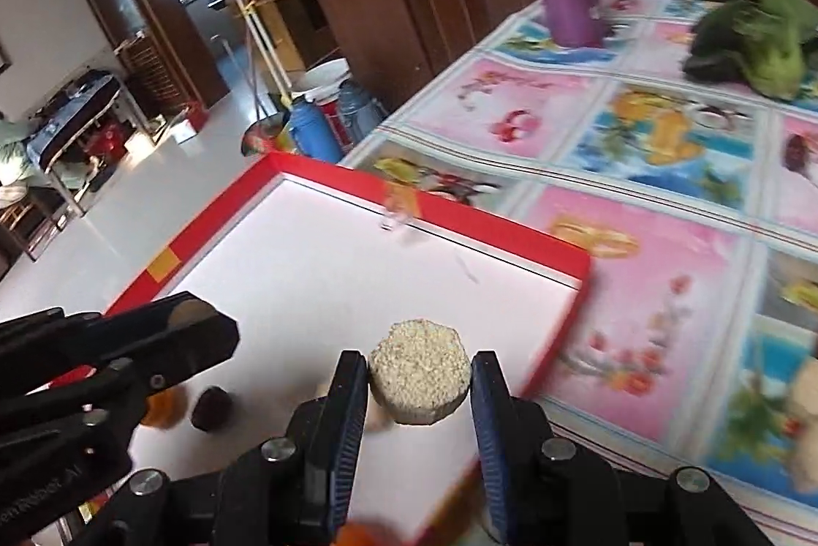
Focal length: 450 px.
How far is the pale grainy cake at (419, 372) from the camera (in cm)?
12.3
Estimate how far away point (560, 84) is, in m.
0.364
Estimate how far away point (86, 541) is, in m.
0.048
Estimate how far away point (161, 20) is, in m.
2.750
